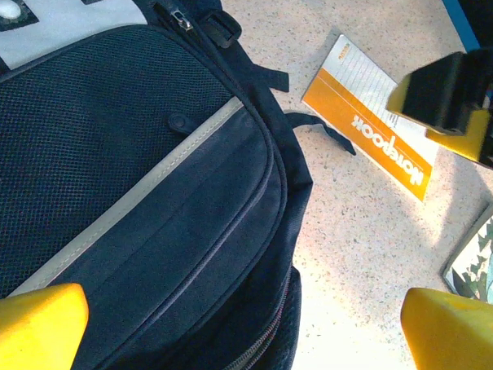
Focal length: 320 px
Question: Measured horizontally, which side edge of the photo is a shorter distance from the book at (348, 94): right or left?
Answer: Right.

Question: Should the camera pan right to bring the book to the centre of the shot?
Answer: Yes.

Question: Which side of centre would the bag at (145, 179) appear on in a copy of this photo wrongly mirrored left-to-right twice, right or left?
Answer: Left.

